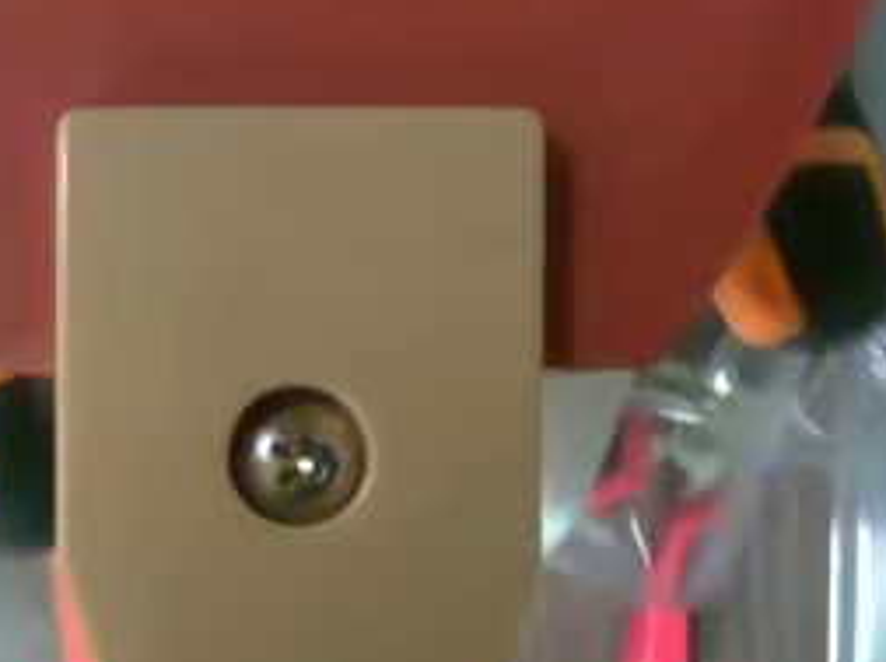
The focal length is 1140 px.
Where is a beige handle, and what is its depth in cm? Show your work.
Position in the image: (299, 243)
Edges: (85, 621), (516, 621)
Size in pixels = 516 - 85 = 431 px
Physical size ≈ 2.9 cm
Distance from the camera = focal length · physical size / size in pixels = 1140 · 2.9 / 431 = 7.7 cm
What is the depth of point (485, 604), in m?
0.077
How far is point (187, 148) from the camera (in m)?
0.071
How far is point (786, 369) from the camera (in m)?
0.183
